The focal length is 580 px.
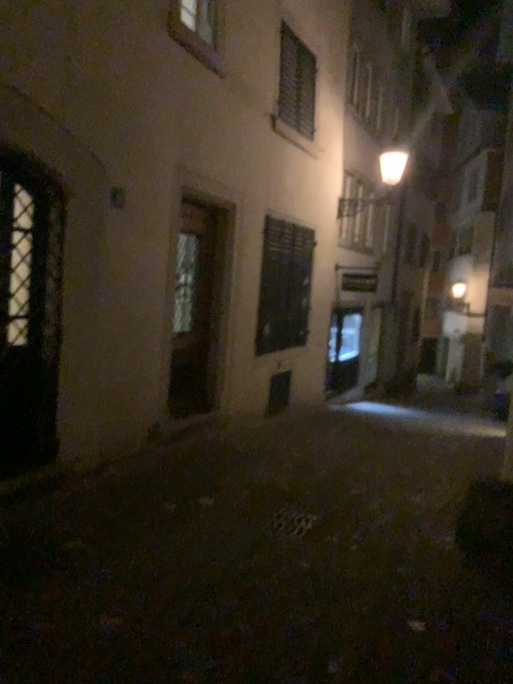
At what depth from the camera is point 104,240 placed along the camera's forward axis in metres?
4.86

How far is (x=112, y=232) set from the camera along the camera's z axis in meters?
4.92

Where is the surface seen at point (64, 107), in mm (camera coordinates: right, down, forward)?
(-1404, -1670, 4230)

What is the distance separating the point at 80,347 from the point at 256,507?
197cm

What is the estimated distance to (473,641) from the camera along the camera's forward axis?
2877 millimetres

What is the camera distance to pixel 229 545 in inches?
154

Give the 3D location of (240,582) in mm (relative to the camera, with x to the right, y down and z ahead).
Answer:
(-88, 1458, 3391)

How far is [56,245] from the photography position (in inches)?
179

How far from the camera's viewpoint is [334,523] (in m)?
4.50

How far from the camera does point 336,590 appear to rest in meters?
3.36

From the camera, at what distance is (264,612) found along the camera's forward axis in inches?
121

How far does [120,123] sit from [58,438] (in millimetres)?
2647

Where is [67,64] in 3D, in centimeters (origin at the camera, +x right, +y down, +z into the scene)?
(-136, -195, 416)

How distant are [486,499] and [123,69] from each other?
4298 millimetres

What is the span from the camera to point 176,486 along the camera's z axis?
487 centimetres

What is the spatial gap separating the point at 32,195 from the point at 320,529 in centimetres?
332
